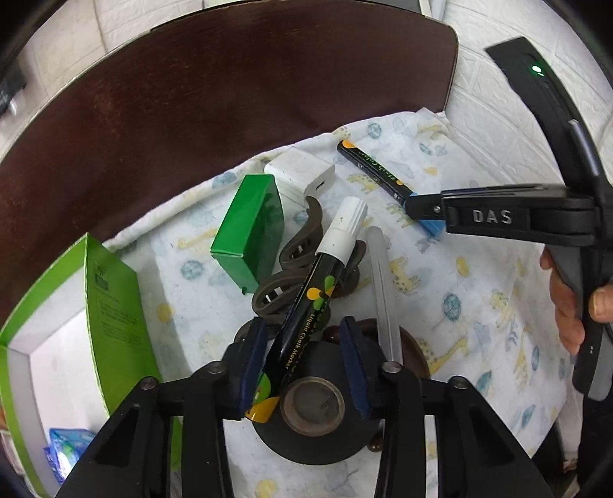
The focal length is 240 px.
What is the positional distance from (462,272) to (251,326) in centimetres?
15.4

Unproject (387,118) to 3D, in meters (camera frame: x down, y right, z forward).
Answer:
(-0.151, 0.086, 0.204)

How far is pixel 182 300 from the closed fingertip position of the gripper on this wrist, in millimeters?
88

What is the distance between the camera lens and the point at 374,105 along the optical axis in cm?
19.3

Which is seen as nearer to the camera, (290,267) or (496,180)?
(290,267)

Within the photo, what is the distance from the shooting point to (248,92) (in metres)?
0.134

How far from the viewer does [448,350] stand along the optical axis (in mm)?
127

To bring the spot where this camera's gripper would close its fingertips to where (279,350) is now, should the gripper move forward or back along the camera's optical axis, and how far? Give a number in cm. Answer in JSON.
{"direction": "back", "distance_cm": 3.0}

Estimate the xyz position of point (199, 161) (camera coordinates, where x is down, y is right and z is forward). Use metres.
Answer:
(-0.079, -0.082, 0.160)

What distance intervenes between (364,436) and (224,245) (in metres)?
0.115

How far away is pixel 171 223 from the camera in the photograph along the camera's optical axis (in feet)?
0.583

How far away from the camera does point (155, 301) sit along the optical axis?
149 mm

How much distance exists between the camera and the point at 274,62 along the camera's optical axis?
122 mm

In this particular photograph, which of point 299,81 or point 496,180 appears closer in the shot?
point 299,81

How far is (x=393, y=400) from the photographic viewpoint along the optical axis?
0.205ft

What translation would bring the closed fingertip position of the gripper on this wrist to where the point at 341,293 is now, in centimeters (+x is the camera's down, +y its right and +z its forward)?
(-1.6, 2.3, 1.4)

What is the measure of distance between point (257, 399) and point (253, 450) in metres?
0.051

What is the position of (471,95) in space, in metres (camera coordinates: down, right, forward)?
(-0.232, 0.230, 0.202)

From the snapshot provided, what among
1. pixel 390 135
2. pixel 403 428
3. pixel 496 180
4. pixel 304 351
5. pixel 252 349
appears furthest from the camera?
pixel 496 180

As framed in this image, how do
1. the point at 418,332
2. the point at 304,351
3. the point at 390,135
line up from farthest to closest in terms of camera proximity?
the point at 390,135 > the point at 418,332 > the point at 304,351

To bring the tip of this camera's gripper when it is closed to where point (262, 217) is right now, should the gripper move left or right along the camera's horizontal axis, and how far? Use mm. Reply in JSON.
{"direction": "left", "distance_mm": 22}

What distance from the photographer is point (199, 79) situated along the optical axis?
108mm

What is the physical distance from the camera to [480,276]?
14.9 cm

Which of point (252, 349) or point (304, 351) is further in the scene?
point (304, 351)

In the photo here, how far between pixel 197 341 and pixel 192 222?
0.317ft

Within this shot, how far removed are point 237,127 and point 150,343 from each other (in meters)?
0.170

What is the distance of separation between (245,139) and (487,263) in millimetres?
222
